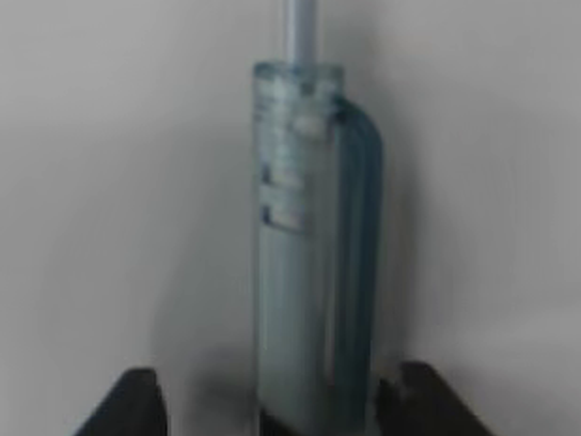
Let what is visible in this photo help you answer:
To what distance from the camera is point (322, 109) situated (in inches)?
4.23

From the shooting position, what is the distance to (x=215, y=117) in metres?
0.117

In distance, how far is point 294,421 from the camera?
0.379 ft

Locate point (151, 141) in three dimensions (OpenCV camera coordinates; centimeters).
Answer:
(-1.8, -1.0, 11.9)

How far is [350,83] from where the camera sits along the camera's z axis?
0.380 feet

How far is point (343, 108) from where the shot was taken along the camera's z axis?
110mm

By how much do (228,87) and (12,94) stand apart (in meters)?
0.028

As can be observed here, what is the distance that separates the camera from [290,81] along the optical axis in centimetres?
10.6

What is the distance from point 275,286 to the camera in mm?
112

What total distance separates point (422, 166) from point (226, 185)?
0.083ft

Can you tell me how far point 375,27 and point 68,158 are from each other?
4.3 cm

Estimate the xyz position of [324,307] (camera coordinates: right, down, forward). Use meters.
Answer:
(0.004, 0.011, 0.113)

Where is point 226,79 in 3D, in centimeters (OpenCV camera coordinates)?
(-0.8, -1.8, 11.6)

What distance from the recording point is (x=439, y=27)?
0.114 meters

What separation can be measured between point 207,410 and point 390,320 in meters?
0.028

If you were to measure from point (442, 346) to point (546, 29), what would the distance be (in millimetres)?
43

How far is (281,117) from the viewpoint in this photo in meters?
0.107
